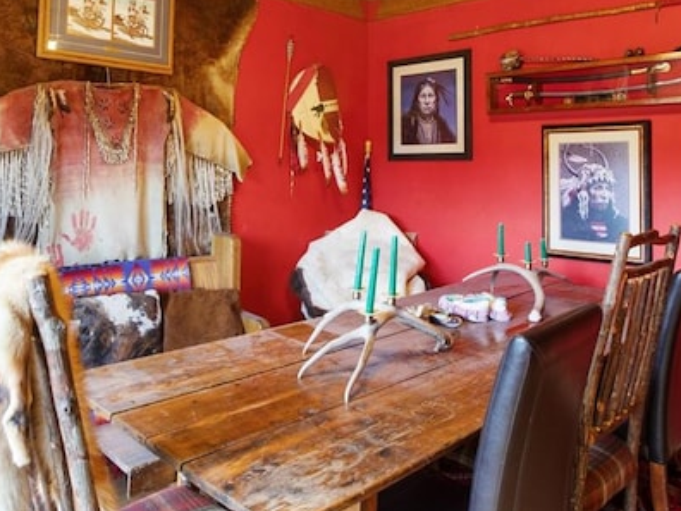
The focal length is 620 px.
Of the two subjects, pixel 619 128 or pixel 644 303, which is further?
pixel 619 128

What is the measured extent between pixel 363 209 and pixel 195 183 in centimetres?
121

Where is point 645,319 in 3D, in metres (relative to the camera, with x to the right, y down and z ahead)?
(0.81, 0.17, 1.69)

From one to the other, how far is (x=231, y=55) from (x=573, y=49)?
5.45 feet

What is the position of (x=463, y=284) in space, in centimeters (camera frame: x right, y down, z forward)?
(52, 12, 266)

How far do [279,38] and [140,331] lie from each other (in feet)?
5.72

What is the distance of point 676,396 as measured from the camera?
6.43 ft

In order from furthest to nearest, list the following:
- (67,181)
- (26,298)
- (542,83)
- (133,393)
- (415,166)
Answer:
1. (415,166)
2. (542,83)
3. (67,181)
4. (133,393)
5. (26,298)

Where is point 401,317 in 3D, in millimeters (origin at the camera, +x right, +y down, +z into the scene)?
(168, 169, 1748)

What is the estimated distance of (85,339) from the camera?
2.26 m

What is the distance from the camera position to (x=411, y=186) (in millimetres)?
3660

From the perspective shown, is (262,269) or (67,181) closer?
(67,181)

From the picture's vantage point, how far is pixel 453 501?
1490 mm

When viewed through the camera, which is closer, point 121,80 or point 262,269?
point 121,80

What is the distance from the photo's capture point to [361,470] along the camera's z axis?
1.11 meters

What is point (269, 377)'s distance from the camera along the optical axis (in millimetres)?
1560

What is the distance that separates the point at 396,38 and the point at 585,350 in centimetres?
280

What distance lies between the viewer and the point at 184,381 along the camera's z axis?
1.52m

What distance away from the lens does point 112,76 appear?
104 inches

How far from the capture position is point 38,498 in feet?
3.39

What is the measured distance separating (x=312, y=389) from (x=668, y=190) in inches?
79.9

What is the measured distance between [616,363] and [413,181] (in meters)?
2.18

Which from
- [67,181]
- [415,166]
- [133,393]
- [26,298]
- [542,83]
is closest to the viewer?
[26,298]
